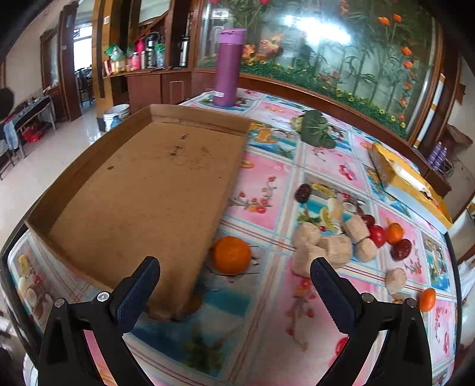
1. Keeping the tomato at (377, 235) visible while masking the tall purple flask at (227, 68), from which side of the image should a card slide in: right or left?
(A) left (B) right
A
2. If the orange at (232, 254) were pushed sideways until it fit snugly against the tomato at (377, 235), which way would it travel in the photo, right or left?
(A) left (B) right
B
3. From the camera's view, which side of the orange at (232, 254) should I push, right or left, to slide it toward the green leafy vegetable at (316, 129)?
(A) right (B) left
B
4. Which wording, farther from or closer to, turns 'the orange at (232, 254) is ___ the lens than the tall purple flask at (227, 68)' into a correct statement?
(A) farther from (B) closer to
B
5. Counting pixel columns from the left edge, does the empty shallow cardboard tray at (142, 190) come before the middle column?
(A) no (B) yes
B
